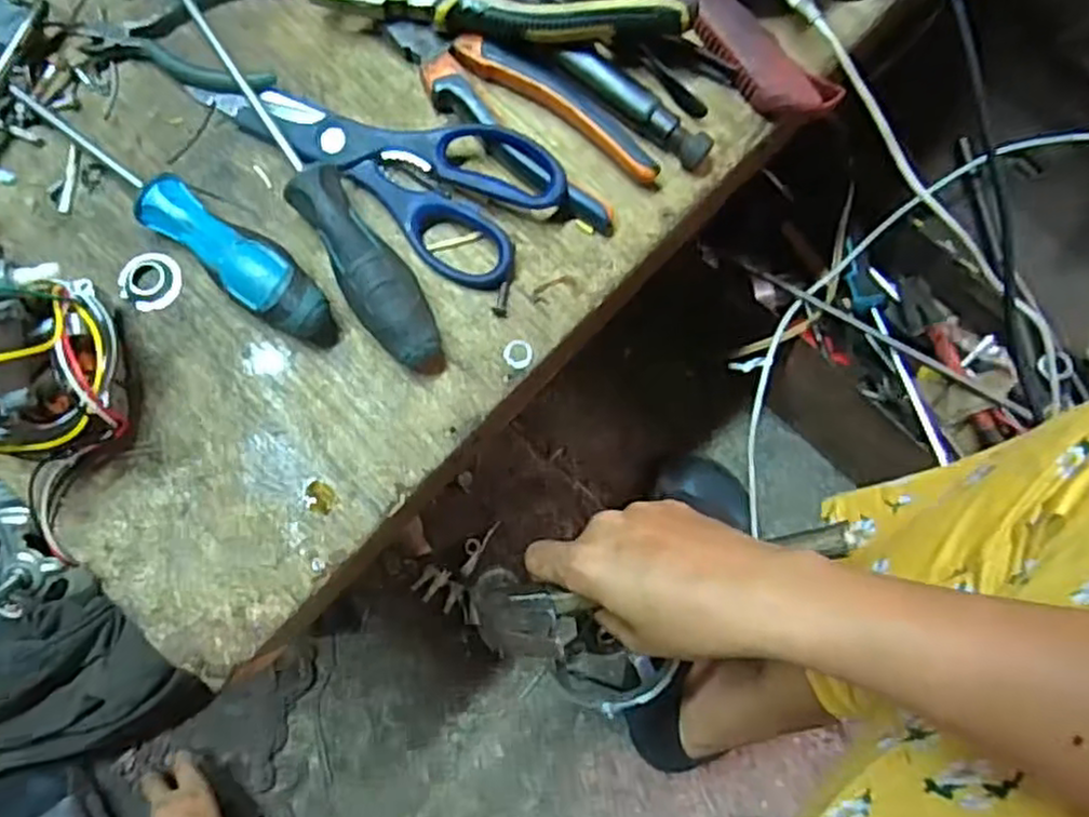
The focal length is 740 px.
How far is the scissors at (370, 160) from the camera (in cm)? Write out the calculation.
Edge pixels: (232, 94), (503, 293)
Actual size parallel to the image plane ~ 17.7 cm
Apparent size = sqrt((503 - 232)**2 + (293 - 94)**2) = 336 px
Depth = focal length * actual size / apparent size = 740 * 17.7 / 336 = 39.0 cm
